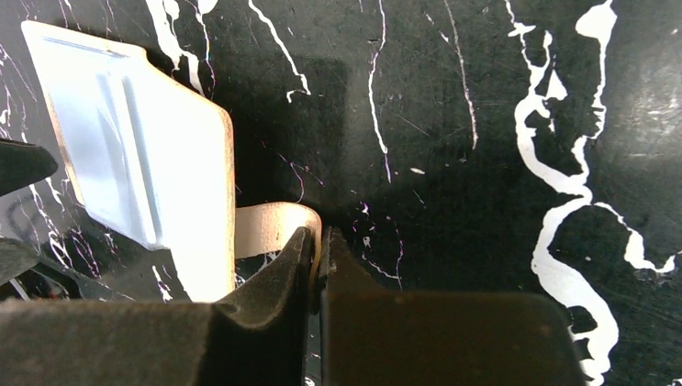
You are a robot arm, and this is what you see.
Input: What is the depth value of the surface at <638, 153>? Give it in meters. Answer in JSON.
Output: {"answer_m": 0.09}
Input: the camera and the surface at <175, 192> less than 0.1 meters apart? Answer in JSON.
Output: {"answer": false}
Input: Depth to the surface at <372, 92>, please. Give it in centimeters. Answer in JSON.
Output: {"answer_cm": 12}
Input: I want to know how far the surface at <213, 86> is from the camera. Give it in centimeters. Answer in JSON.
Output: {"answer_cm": 15}
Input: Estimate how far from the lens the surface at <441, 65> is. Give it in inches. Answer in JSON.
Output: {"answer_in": 4}
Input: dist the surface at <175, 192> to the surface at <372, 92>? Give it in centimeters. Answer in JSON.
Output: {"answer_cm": 10}
